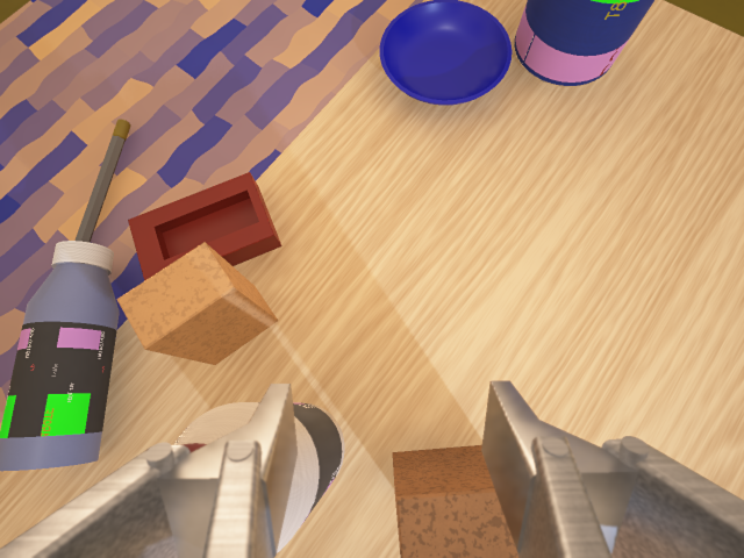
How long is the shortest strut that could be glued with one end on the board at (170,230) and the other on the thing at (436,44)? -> 11.7 centimeters.
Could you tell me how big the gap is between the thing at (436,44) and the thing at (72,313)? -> 21.5 centimeters.
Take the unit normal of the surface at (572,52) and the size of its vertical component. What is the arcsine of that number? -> 0 deg.
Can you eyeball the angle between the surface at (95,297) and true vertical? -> 25 deg.
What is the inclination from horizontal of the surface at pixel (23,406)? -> 1 deg.
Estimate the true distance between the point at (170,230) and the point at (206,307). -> 11.4 centimeters.
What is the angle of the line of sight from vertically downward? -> 17 deg.
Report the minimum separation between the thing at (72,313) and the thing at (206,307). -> 3.9 centimeters.
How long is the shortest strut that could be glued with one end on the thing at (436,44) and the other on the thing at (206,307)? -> 16.6 centimeters.
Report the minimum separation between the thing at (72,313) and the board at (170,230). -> 1.4 centimeters.
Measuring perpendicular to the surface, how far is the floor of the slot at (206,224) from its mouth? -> 1.0 centimeters.
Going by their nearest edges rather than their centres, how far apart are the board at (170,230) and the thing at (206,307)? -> 1.9 centimeters.
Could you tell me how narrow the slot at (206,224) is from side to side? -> 2.5 centimeters.
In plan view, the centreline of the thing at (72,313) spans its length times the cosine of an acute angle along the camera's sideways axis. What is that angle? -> 88 deg.
